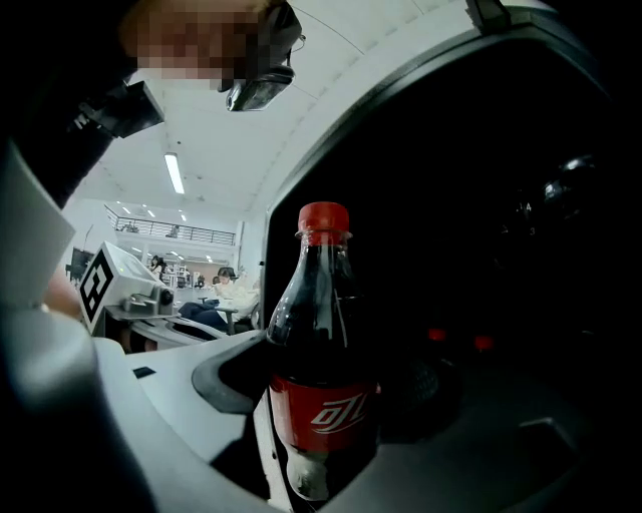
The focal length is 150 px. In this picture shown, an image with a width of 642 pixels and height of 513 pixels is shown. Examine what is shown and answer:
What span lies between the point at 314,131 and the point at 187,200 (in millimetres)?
3403

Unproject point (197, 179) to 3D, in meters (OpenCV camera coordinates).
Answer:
(-2.556, -1.546, 2.357)

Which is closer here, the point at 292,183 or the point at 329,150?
the point at 329,150

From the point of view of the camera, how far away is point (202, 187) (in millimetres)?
2621

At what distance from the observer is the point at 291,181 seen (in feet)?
0.557

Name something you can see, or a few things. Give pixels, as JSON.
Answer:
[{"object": "soda bottle", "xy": [321, 370]}]

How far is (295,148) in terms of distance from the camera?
1.839 m

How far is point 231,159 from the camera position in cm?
208.9

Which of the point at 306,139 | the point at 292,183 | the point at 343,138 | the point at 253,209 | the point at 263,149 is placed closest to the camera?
the point at 343,138

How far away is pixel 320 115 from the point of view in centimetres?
136.3

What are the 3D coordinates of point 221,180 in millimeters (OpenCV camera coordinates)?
(-2071, -1529, 2556)

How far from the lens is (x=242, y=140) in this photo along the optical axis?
5.799ft

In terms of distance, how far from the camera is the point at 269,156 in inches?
85.38

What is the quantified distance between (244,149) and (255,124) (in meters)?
0.524

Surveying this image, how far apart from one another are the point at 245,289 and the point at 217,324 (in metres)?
0.505

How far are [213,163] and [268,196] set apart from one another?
1.226 m

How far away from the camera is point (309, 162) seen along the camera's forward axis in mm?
134

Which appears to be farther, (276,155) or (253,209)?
(253,209)
